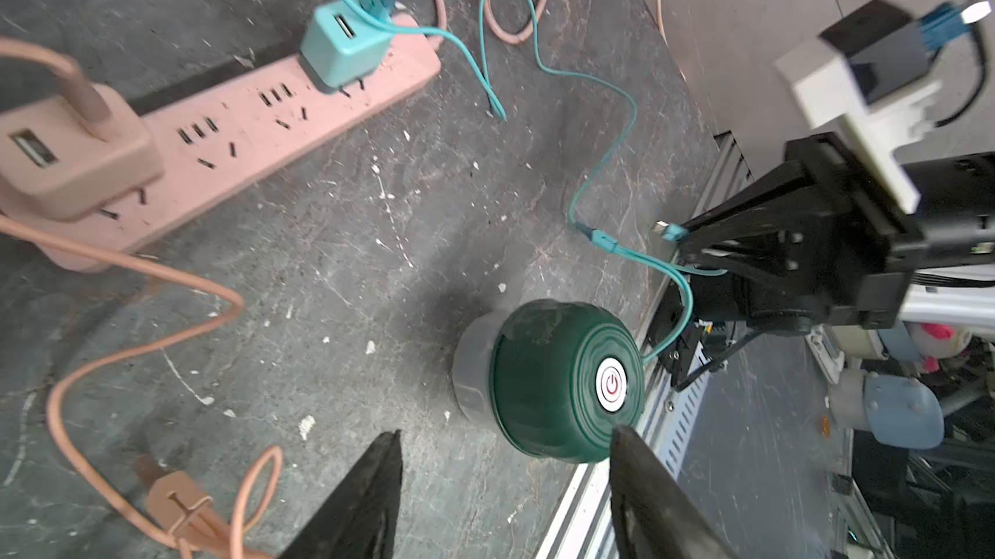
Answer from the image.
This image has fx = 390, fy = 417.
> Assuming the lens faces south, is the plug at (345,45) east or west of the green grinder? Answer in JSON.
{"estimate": "east"}
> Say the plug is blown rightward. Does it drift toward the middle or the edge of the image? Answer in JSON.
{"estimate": "the middle"}
